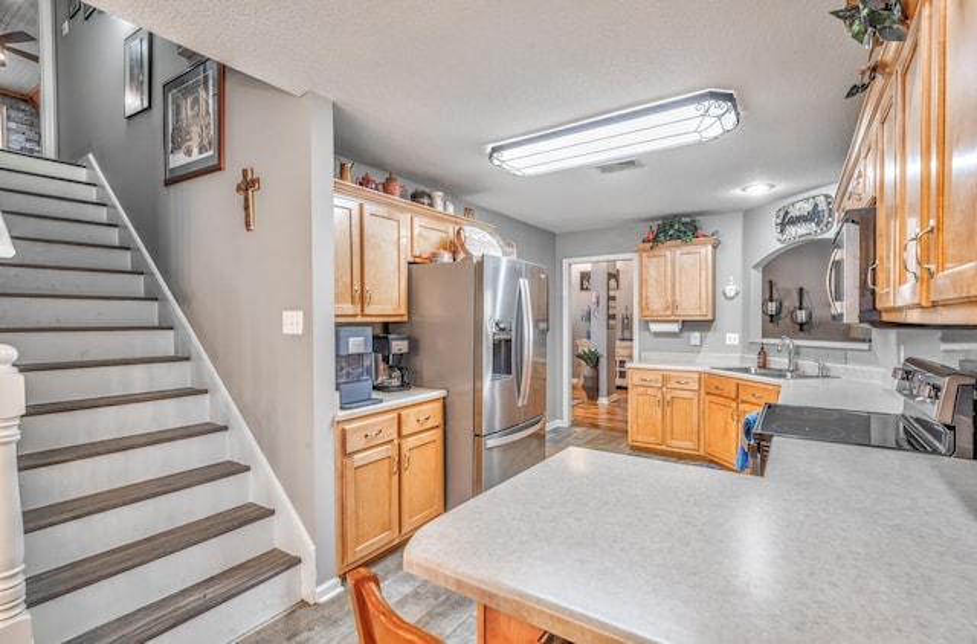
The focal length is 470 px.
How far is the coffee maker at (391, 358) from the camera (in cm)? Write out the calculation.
Endpoints: (391, 333), (391, 390)
Actual span: about 38.0 cm
Apparent span = 390 - 333 = 57 px
Distance from the camera = focal length * actual span / apparent span = 470 * 38.0 / 57 = 313.3 cm
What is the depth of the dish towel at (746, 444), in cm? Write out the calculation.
Endpoints: (750, 412), (741, 471)
Actual span: about 30.4 cm
Apparent span = sqrt((750 - 741)^2 + (471 - 412)^2) = 60 px
Distance from the camera = focal length * actual span / apparent span = 470 * 30.4 / 60 = 238.1 cm
